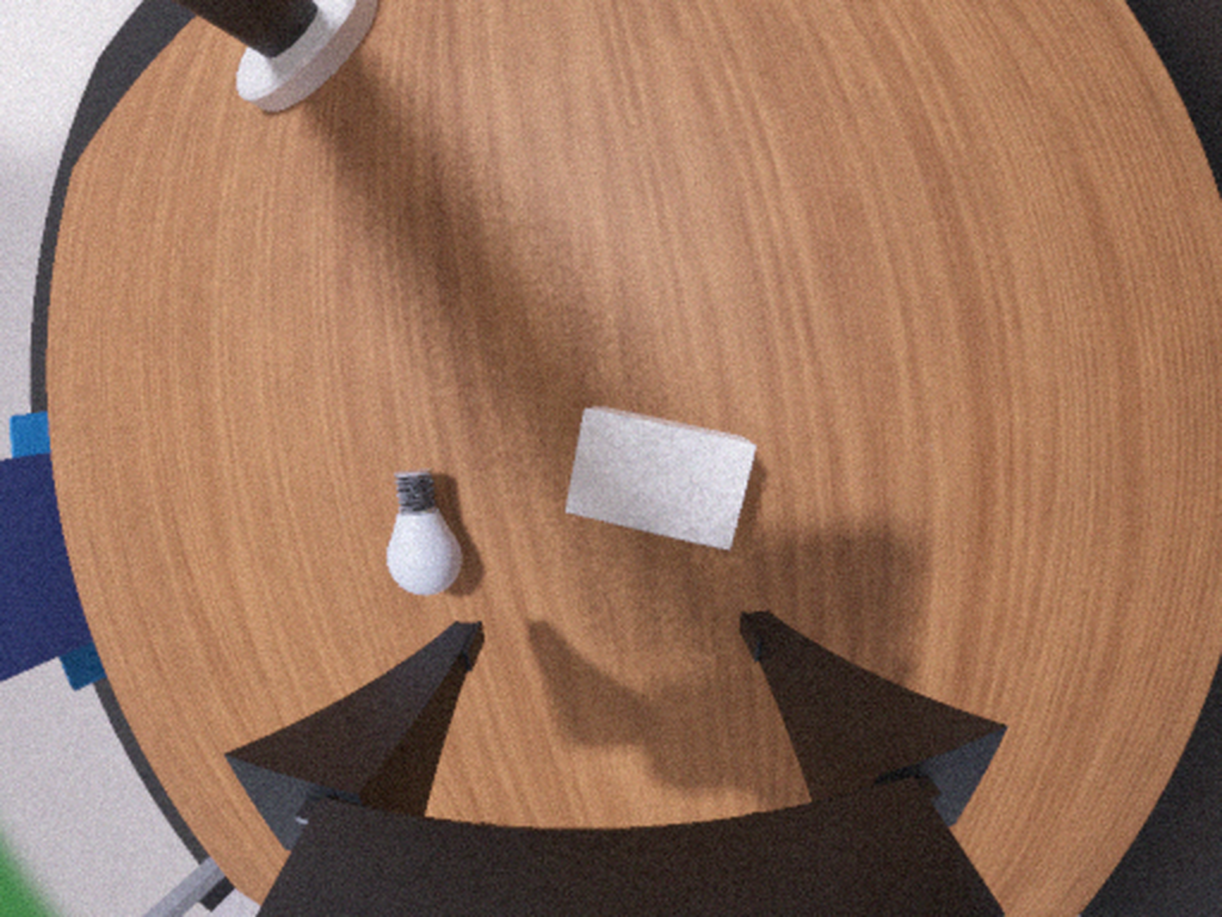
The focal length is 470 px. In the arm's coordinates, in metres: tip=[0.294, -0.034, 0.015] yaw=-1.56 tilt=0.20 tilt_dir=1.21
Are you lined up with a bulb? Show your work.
Bulb: pixel (421, 538)
Spot straight below the gripper: (625, 594)
Offset right in the picture: about -0.063 m
Offset up in the picture: about 0.024 m
Picture right, in the arm's axes = (cos(yaw), sin(yaw)) = (cos(-1.56), sin(-1.56)) = (0.011, -1.000)
Picture up, in the arm's axes = (-sin(yaw), cos(yaw)) = (1.000, 0.011)
Move = offset right * picture right + offset up * picture up = -0.063 * (0.011, -1.000) + 0.024 * (1.000, 0.011) = (0.023, 0.063) m
Target = tip + move = (0.294, -0.034) + (0.023, 0.063) = (0.317, 0.029) m
Distance to move = sqrt(0.023^2 + 0.063^2) = 0.067 m
Lined up (within 0.02 m)? 0.067 >= 0.02, so no
